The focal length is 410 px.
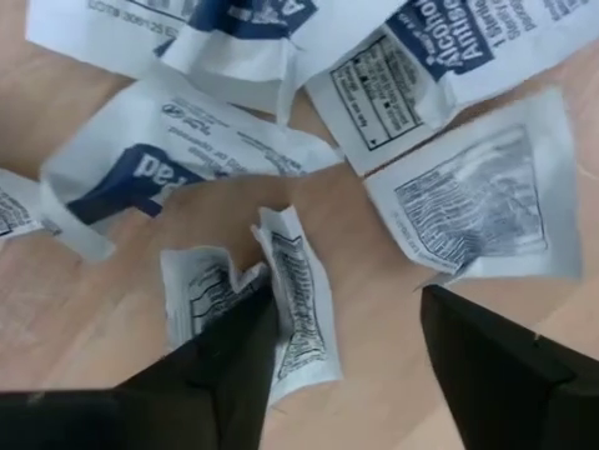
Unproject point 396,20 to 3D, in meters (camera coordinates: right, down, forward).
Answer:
(0.018, -0.039, 0.076)

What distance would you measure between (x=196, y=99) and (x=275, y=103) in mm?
14

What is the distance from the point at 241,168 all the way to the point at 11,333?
7.3cm

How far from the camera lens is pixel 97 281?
0.095m

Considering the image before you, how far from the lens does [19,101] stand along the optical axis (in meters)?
0.076

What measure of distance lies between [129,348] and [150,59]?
0.072m

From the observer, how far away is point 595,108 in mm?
96

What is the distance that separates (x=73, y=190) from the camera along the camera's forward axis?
6.0 centimetres

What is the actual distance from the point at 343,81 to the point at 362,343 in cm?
7.3

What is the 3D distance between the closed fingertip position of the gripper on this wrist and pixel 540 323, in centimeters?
6.8

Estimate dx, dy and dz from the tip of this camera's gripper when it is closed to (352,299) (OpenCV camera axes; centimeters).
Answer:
(0.2, 0.0, 0.0)

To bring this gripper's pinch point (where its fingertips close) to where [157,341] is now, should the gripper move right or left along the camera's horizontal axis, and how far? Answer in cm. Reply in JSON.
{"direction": "left", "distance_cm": 4.9}

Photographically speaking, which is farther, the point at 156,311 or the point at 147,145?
the point at 156,311

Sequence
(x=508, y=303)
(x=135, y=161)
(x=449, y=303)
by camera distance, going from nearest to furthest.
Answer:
(x=135, y=161) < (x=449, y=303) < (x=508, y=303)

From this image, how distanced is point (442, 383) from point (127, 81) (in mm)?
92

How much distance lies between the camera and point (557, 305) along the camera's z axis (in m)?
0.124

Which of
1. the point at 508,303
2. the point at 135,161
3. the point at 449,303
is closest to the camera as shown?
the point at 135,161

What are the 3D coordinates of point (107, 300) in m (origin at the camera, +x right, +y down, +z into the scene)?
(-0.046, 0.018, 0.098)

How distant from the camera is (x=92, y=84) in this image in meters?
0.077

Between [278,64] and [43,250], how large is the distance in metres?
0.066

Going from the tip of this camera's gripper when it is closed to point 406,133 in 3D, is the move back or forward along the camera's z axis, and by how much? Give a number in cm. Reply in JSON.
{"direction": "back", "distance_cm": 2.1}

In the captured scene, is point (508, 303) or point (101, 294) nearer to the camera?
point (101, 294)

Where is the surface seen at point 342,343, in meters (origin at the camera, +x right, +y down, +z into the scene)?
(0.012, 0.034, 0.116)

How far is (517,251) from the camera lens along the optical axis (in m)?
0.102

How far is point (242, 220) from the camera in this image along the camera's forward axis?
9.4 cm

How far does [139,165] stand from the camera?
6.4cm
